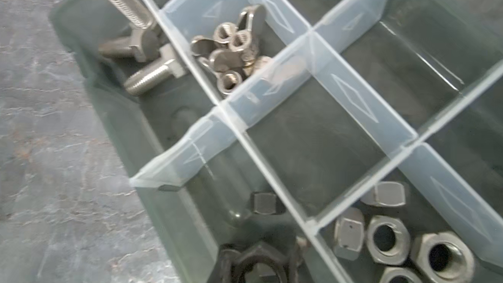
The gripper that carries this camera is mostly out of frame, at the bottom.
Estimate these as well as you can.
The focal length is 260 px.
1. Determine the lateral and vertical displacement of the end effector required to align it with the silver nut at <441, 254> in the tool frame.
Right by 100 mm, down by 32 mm
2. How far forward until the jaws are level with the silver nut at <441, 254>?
33 mm
